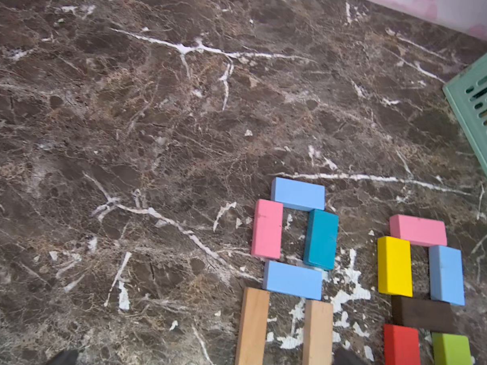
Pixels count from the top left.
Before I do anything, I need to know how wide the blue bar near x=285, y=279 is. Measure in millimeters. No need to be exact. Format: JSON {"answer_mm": 29}
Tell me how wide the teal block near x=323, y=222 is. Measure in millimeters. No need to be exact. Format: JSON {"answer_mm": 35}
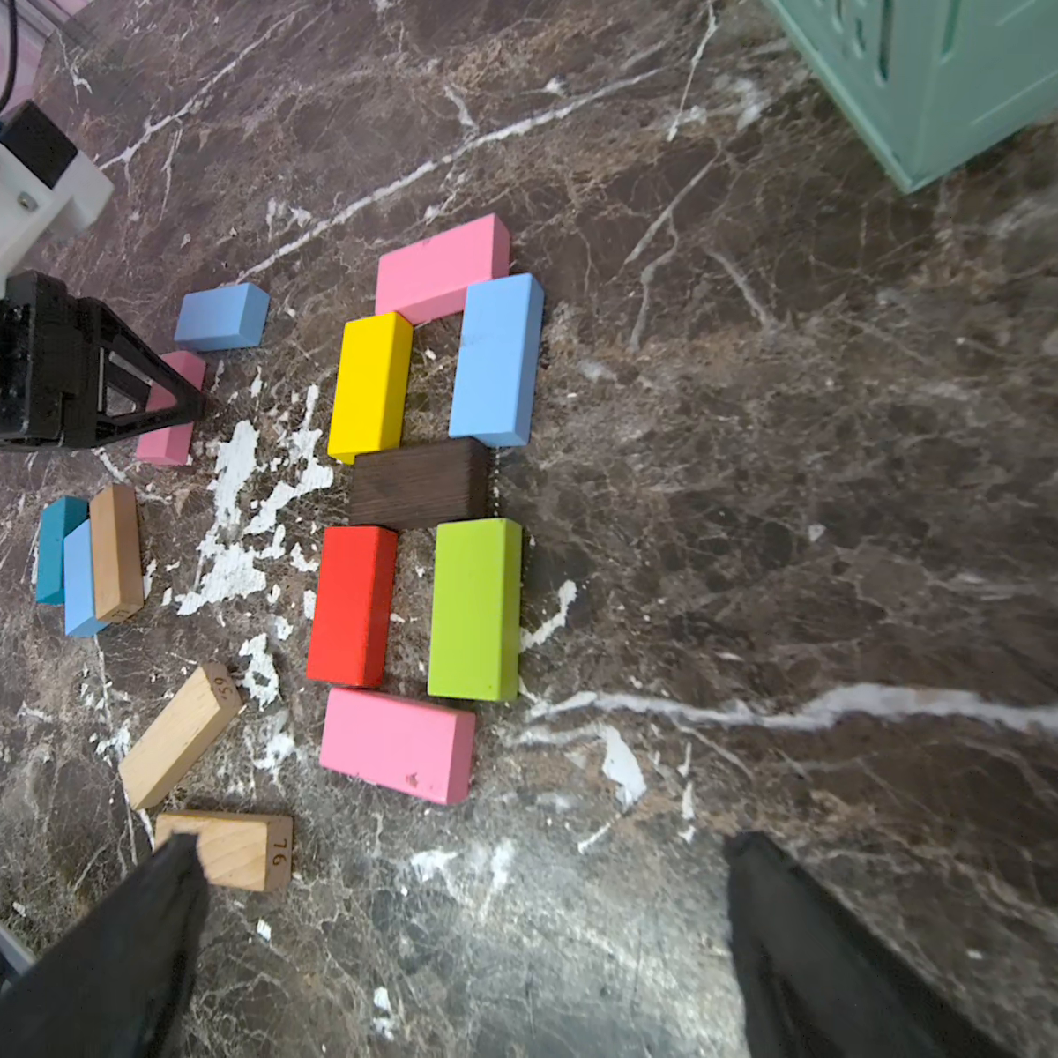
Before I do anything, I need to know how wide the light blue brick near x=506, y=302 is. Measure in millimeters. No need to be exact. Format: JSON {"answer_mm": 31}
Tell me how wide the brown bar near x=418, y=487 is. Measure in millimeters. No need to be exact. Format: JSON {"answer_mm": 32}
